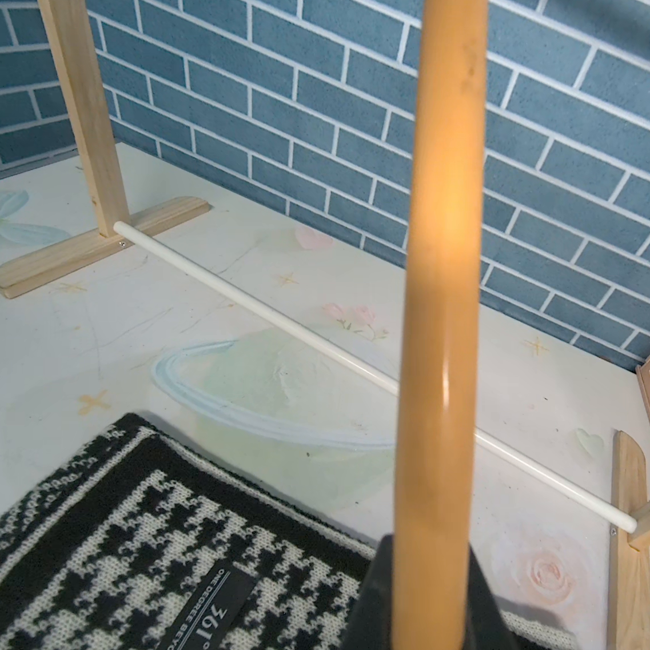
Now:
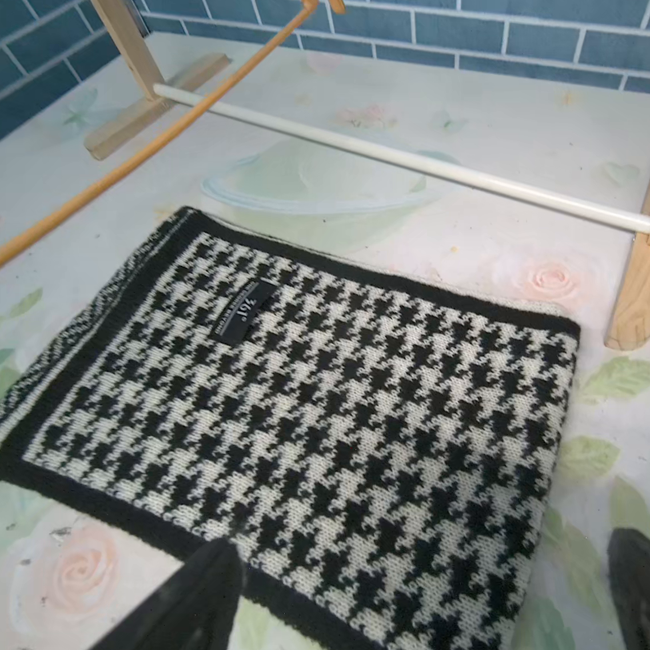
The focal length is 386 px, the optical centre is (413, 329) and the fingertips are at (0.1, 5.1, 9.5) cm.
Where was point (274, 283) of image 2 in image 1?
[251, 572]
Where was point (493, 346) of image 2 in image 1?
out of view
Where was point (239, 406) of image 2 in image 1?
out of view
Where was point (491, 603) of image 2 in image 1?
out of view
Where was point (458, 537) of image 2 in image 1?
out of view
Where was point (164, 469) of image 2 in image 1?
out of view
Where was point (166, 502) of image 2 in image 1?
out of view
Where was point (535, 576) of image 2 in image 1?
out of view
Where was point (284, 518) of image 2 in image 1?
out of view
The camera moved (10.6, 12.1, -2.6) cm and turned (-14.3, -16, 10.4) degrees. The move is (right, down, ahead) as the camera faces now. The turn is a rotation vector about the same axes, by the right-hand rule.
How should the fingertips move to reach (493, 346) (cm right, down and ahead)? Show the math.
Match in image 1: out of view, so can't triangulate
Depth by eye ≈ 27.4 cm
Right of the camera = (x - centre x) * depth / focal length = (493 - 413) * 27.4 / 386 = 5.7 cm
Down from the camera = (y - centre y) * depth / focal length = (346 - 329) * 27.4 / 386 = 1.2 cm
Offset = (right, down, depth) - fingertips = (5.7, 1.2, 27.4) - (0.1, 5.1, 9.5) = (5.6, -3.9, 17.9) cm
Would closing now pinch that exact spot? no
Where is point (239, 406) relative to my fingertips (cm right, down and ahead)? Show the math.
Match in image 1: out of view, so can't triangulate
Depth by eye ≈ 26.1 cm
Right of the camera ≈ -11.8 cm
Down from the camera ≈ 4.9 cm
Offset = (right, down, depth) - fingertips = (-11.8, 4.9, 26.1) - (0.1, 5.1, 9.5) = (-11.9, -0.2, 16.6) cm
Would closing now pinch that exact spot? no
